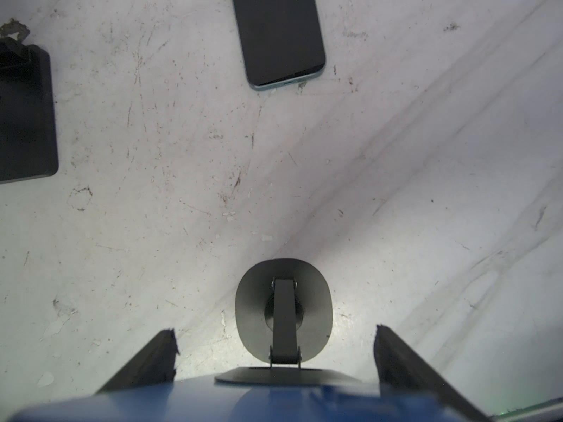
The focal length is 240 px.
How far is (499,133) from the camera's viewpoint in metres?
0.21

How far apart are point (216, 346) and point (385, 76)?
0.871 ft

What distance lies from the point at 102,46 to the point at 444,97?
31.5 cm

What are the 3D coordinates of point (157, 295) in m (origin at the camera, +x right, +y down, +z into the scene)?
(-0.110, 0.070, 0.209)

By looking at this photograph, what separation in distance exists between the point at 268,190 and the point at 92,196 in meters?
0.16

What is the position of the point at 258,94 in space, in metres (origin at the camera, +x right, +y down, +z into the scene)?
(-0.022, -0.098, 0.210)

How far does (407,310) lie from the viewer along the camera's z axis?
205 mm

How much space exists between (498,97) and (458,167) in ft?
0.21

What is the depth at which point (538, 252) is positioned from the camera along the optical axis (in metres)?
0.20

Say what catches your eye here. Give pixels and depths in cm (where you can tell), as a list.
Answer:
- blue phone (176,405)
- desk (413,146): 20.8 cm

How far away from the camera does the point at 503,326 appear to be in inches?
8.04

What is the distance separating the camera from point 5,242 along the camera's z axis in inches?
8.34

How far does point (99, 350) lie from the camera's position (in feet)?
0.69

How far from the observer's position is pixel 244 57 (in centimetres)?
20.4

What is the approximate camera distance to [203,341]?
207mm
